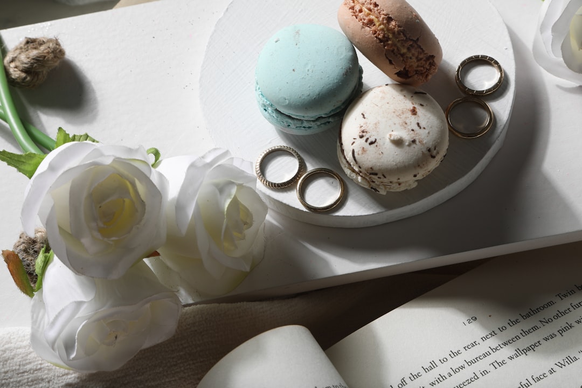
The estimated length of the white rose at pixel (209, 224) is 2.3 inches.
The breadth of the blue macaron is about 1.8 inches.
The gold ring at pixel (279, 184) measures 0.9 inches across.
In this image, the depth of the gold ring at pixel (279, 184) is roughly 13.7 inches.
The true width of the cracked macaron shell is 1.8 inches.
